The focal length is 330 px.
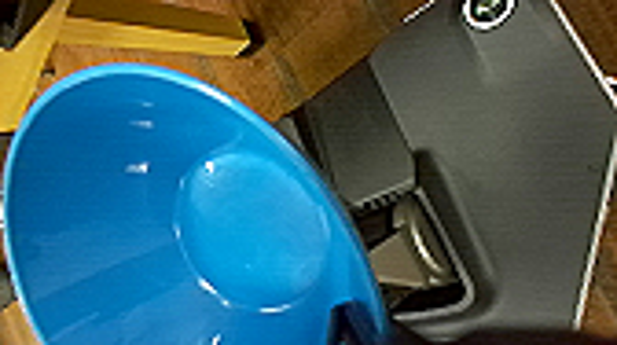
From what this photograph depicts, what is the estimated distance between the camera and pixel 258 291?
0.182 metres

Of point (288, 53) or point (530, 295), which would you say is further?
point (288, 53)

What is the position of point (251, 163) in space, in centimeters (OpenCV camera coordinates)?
(-2.9, -0.5, 17.1)

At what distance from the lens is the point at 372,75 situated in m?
0.566

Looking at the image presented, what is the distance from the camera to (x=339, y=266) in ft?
0.462

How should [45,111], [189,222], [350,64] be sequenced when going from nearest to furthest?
[45,111]
[189,222]
[350,64]

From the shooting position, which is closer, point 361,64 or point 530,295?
point 530,295

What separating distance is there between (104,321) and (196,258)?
52 mm

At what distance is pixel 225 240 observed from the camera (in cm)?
18.5

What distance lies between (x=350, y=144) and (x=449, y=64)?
215 millimetres

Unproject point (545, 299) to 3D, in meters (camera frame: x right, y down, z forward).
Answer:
(0.293, 0.157, 0.410)

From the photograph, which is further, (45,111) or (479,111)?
(479,111)

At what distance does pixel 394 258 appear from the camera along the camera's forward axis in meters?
0.387

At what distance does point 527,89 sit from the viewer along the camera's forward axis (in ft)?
1.323

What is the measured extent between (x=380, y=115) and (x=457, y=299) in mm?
301

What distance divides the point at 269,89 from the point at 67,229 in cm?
89.3

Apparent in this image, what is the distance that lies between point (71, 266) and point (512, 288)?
475 mm

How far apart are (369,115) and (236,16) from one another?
2.208 feet

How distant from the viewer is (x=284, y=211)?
0.548 ft

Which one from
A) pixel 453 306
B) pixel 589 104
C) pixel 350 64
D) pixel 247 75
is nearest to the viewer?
pixel 589 104

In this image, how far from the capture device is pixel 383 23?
77.4cm

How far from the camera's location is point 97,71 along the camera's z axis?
4.49 inches

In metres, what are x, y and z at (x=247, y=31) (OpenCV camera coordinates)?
(-0.182, -0.431, 1.010)
